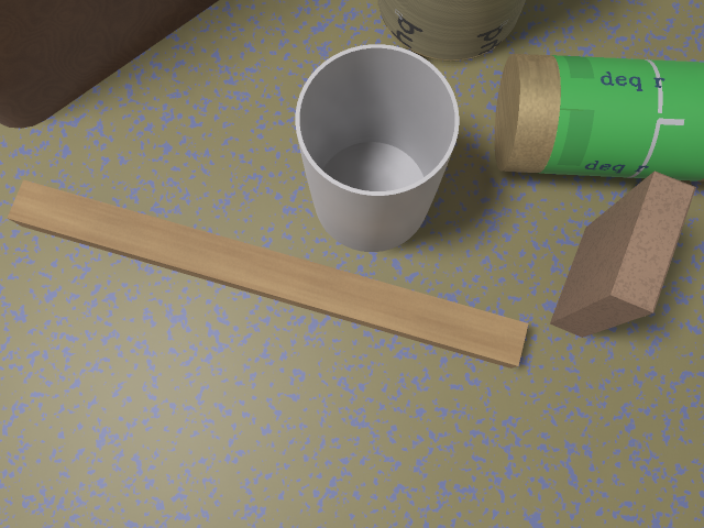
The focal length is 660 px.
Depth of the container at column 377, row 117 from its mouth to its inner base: 0.073m
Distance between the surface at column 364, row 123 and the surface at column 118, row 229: 0.109m
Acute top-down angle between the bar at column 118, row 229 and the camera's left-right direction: 16°
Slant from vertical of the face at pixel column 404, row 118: 1°
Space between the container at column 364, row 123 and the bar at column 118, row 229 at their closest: 0.012m
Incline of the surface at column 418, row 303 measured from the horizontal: 0°
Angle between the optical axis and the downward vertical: 13°
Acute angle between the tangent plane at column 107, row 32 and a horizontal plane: 90°
